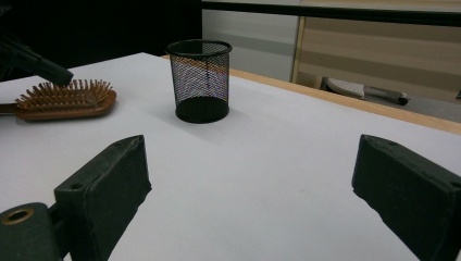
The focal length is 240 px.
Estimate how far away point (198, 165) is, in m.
0.26
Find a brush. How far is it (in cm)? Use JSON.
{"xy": [70, 100], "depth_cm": 34.9}
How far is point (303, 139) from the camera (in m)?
0.30
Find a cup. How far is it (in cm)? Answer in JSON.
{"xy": [200, 82], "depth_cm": 30.4}
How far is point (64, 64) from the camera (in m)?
1.27
